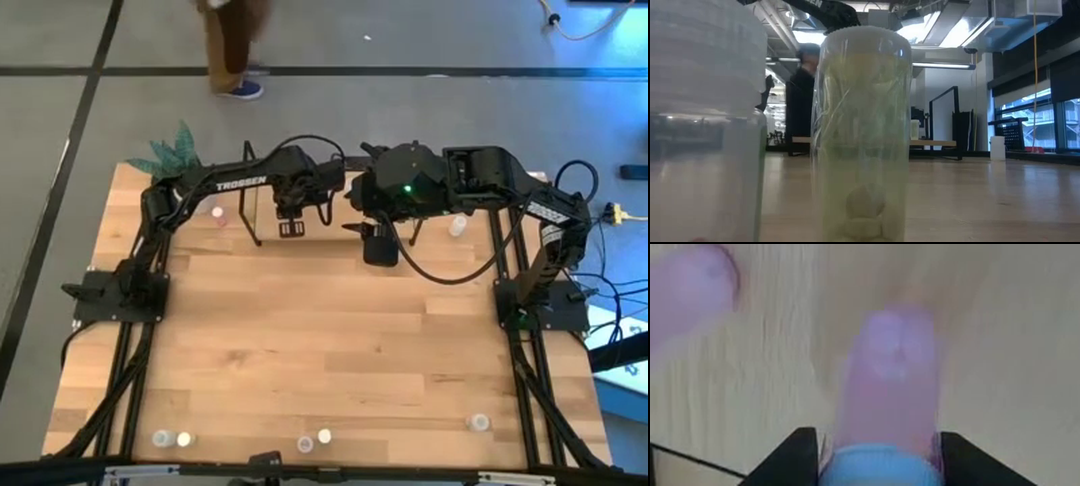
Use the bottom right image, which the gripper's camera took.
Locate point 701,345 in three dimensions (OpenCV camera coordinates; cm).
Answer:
(-6.1, -0.7, 18.3)

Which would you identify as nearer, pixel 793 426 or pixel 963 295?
pixel 963 295

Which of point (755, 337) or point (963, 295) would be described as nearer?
point (963, 295)

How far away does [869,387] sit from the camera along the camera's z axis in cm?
11.3

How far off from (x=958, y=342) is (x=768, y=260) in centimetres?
6.6

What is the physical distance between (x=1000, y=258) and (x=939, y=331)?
2.8 cm

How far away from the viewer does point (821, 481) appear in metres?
0.078

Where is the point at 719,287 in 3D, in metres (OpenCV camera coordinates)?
(-0.047, -0.025, 0.158)

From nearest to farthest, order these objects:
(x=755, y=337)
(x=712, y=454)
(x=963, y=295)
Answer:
(x=963, y=295) → (x=755, y=337) → (x=712, y=454)

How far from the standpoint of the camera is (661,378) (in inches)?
7.75

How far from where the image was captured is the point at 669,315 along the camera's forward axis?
0.134 m

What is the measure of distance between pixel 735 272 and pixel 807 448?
0.090 metres

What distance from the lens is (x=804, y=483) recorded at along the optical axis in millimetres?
77

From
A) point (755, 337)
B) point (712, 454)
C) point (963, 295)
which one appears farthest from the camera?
point (712, 454)

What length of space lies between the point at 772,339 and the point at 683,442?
0.074 metres

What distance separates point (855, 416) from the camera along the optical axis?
10.4cm

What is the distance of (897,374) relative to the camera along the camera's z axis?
0.118 meters

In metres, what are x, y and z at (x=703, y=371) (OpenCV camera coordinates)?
(-0.062, 0.002, 0.189)

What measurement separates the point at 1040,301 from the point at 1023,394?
0.099ft

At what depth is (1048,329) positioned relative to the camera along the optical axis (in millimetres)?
144

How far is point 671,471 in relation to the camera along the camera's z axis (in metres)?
0.293
